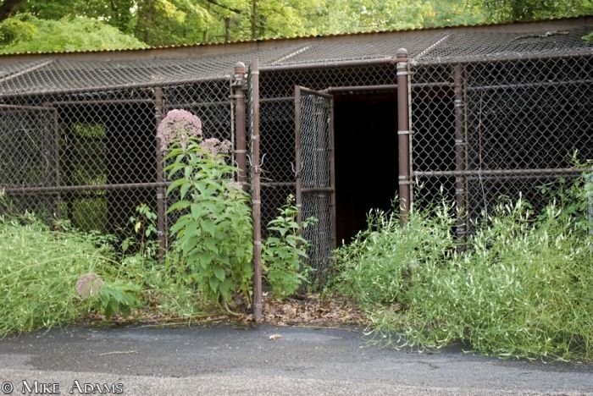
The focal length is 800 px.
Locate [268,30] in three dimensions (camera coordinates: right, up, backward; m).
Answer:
(-0.84, 4.98, -23.83)

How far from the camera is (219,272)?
6.88 m

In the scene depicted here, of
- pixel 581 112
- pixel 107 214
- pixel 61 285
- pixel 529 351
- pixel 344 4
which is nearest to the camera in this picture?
pixel 529 351

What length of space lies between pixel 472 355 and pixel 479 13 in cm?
1946

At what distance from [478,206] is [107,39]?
1102 centimetres

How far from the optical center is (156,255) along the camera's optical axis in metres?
8.34

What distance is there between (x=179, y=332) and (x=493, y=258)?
271cm

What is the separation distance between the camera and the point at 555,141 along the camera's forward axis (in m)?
9.65

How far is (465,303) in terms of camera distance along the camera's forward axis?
604 cm

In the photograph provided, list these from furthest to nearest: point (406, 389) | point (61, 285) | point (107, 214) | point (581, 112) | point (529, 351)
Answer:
1. point (107, 214)
2. point (581, 112)
3. point (61, 285)
4. point (529, 351)
5. point (406, 389)

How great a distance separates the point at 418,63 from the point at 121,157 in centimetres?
520

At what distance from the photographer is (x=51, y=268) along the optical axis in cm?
722

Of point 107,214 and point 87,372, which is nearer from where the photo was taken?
point 87,372

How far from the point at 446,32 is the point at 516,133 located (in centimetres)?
180

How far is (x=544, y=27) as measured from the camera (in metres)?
10.3

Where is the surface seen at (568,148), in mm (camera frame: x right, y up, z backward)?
(3362, 614, -9914)

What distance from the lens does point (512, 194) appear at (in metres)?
9.89

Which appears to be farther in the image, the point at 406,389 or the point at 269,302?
the point at 269,302

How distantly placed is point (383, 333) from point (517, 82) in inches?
195

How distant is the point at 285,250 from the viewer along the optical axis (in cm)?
750

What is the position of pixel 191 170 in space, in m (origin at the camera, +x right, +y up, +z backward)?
(-0.89, 0.23, -6.76)

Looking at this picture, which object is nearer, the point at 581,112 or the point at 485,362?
the point at 485,362

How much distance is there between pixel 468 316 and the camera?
601cm
